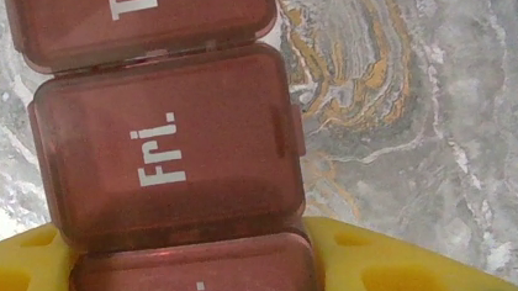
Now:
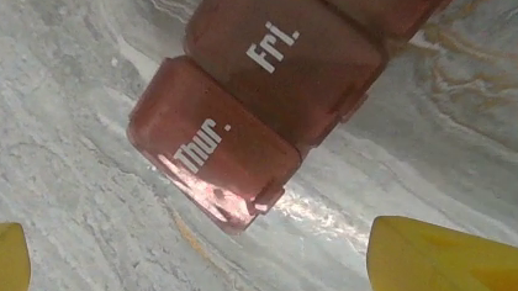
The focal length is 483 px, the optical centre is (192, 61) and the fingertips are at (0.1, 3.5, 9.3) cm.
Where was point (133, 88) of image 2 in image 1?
[16, 123]
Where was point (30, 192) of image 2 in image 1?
out of view
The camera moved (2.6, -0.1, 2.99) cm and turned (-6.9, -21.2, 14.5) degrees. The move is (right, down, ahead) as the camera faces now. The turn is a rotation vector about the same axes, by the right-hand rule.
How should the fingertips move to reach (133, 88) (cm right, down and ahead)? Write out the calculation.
Match in image 1: (16, 123)
Lens distortion: small
Without the rotation = (16, 123) rotated by (6.9, 21.2, -14.5) degrees = (213, 80)
Parallax in x = 213 - 133 = 80 px
Pixels from centre = 213 - 192 = 21 px
Depth = (focal length × move right - pixels from centre × move ahead) / parallax = (483 × 2.6 - 21 × 2.99) / 80 = (1255.8 - 62.79) / 80 = 1193.01 / 80 = 14.9 cm
Right of the camera = (x - centre x) × depth / focal length = (133 - 192) × 14.9 / 483 = -1.8 cm
Down from the camera = (y - centre y) × depth / focal length = (88 - 61) × 14.9 / 483 = 0.8 cm
Offset = (right, down, depth) - fingertips = (-1.8, 0.8, 14.9) - (0.1, 3.5, 9.3) = (-1.9, -2.7, 5.6) cm
Between the fingers? no
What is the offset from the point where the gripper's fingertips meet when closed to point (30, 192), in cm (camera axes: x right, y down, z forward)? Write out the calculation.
Match in image 1: out of view, so can't triangulate
Depth ≈ 17.6 cm
Right of the camera = (x - centre x) × depth / focal length = (30 - 192) × 17.6 / 483 = -5.9 cm
Down from the camera = (y - centre y) × depth / focal length = (192 - 61) × 17.6 / 483 = 4.8 cm
Offset = (right, down, depth) - fingertips = (-5.9, 4.8, 17.6) - (0.1, 3.5, 9.3) = (-6.0, 1.3, 8.3) cm
Between the fingers? no
